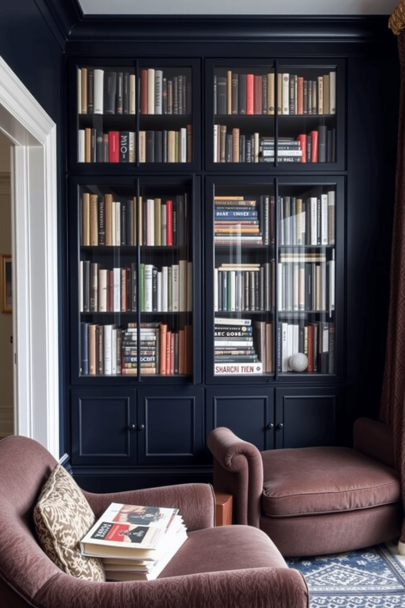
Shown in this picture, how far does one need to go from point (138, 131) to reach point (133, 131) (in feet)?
0.11

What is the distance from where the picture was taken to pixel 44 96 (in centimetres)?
317

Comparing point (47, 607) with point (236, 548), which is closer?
point (47, 607)

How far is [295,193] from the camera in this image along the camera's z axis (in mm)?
3701

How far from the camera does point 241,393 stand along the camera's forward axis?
12.1 ft

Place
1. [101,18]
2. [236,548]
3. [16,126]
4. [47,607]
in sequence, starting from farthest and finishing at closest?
[101,18] → [16,126] → [236,548] → [47,607]

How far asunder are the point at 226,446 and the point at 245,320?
3.21ft

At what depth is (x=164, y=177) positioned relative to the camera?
12.0ft

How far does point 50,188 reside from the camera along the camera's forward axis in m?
3.32

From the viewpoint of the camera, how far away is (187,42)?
12.0ft

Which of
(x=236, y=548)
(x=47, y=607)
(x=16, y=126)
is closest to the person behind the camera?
(x=47, y=607)

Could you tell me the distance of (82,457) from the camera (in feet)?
12.1

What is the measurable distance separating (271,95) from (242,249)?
0.97m

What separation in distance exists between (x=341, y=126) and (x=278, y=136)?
1.30 ft

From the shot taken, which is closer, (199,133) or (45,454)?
(45,454)

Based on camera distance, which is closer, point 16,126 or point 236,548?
point 236,548

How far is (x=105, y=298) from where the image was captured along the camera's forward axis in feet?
12.2

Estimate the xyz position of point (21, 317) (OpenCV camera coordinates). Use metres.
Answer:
(-0.99, 0.07, 3.25)

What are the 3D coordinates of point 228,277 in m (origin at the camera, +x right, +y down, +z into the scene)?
(0.16, -0.16, 3.71)

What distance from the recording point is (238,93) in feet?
12.1

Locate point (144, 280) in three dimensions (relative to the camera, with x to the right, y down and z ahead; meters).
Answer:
(-0.36, -0.15, 3.71)

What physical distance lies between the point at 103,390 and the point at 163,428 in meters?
0.44

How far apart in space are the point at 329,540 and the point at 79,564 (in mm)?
1598
